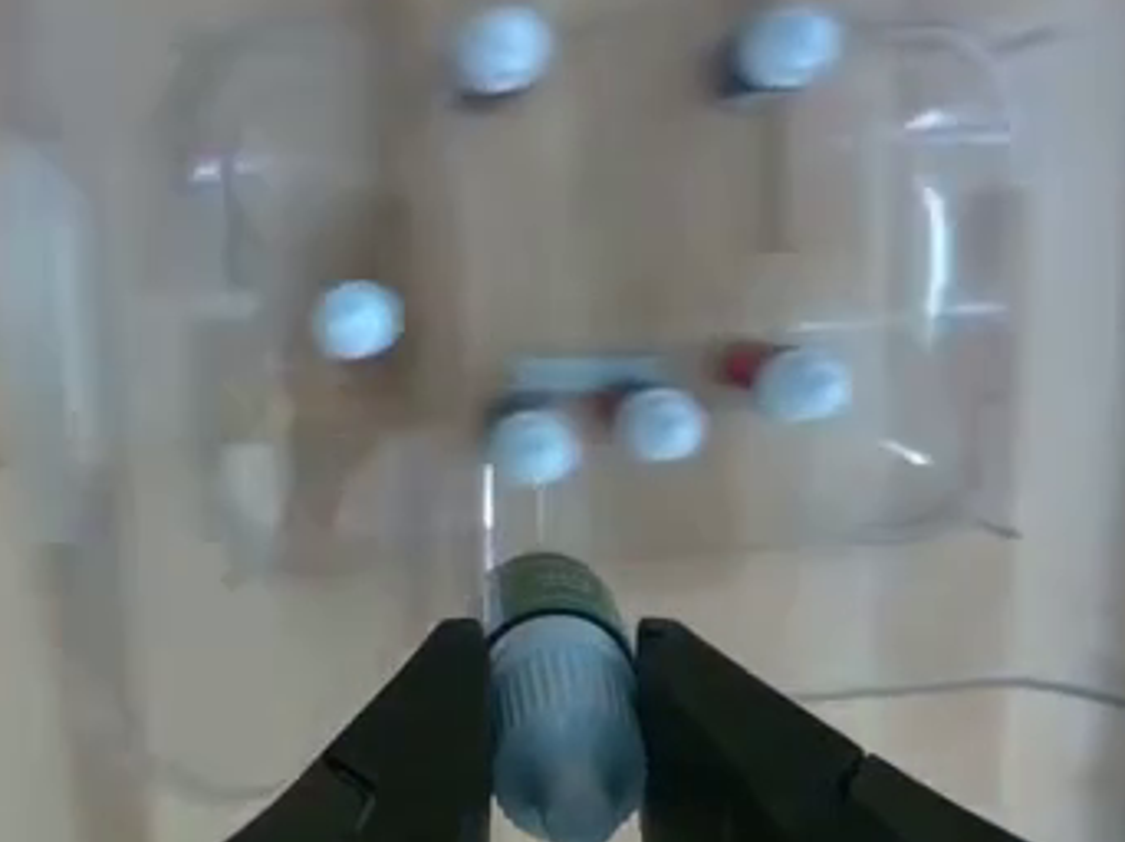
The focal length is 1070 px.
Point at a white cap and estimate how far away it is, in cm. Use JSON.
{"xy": [508, 41], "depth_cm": 23.9}
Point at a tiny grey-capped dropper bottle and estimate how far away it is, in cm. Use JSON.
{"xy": [567, 764], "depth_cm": 9.3}
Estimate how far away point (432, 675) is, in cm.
9.0
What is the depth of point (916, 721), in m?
0.333
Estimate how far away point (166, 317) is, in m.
0.281
